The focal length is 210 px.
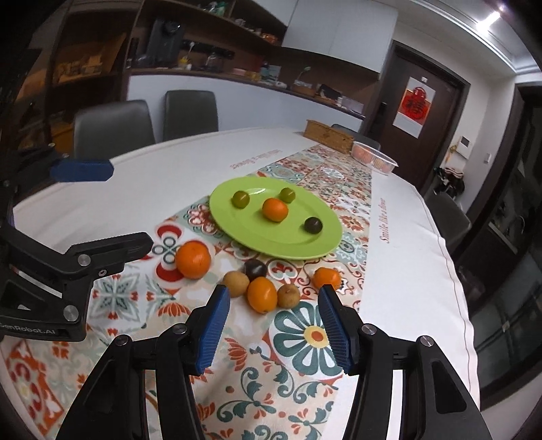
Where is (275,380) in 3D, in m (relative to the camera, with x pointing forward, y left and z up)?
(0.154, -0.001, -0.133)

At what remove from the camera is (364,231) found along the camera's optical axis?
1.325 ft

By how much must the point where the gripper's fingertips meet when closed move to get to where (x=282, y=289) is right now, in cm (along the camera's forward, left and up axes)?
(8.4, -0.8, -2.3)

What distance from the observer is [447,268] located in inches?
15.63

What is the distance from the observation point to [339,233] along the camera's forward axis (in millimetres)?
328

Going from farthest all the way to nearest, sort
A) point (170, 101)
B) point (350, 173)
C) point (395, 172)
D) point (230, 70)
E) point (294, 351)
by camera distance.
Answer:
1. point (395, 172)
2. point (230, 70)
3. point (170, 101)
4. point (350, 173)
5. point (294, 351)

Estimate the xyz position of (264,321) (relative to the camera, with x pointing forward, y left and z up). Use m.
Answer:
(0.202, 0.010, -0.091)

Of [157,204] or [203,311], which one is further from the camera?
[157,204]

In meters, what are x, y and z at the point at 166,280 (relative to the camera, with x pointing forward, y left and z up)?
(0.204, 0.119, -0.052)

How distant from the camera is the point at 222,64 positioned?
4.271ft

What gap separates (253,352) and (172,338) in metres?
0.13

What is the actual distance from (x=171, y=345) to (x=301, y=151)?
79.7 cm

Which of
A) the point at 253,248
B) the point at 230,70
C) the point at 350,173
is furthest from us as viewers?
the point at 230,70

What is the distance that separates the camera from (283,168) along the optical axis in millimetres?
547

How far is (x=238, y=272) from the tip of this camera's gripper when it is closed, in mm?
93

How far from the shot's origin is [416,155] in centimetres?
188.3

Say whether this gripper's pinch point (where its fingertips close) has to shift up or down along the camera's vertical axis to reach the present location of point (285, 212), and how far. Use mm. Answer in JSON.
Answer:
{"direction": "up", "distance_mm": 68}

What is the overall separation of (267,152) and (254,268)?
501 mm

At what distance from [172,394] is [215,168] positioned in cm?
46.3

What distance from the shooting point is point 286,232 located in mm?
319

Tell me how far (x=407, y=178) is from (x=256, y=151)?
2228 millimetres

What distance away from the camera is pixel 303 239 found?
12.41 inches

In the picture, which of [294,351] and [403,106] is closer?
[294,351]

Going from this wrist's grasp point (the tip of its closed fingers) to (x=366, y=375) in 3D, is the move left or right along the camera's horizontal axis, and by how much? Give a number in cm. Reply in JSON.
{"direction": "right", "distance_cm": 2.8}

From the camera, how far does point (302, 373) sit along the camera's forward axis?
164 mm

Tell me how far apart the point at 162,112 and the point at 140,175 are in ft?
2.67
